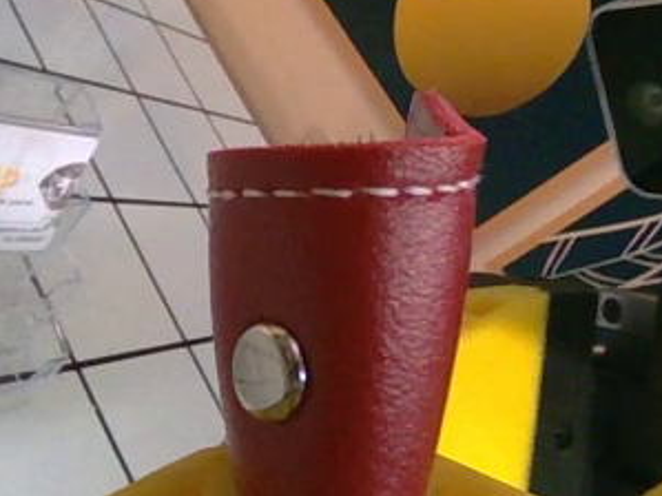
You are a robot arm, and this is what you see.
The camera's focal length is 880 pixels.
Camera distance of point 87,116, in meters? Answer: Close to 0.556 m.
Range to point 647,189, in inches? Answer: About 7.4 in.
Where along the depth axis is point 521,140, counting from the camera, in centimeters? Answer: 78.6 cm, roughly.
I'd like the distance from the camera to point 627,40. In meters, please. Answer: Maybe 0.174 m.
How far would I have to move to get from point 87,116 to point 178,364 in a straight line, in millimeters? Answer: Best guess: 179 mm.
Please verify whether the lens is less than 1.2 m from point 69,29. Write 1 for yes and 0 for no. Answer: 1
